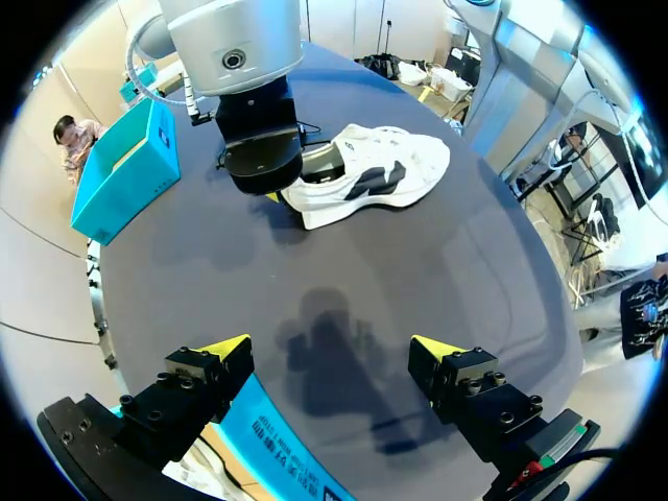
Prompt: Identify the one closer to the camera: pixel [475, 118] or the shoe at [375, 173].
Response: The shoe at [375, 173]

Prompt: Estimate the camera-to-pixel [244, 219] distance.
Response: About 14.1 in

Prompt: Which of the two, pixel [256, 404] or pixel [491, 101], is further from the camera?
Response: Pixel [491, 101]

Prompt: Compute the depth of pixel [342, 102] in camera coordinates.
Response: About 18.1 in

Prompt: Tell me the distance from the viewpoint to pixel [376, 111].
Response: About 17.7 in

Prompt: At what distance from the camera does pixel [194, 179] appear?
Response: About 15.4 in

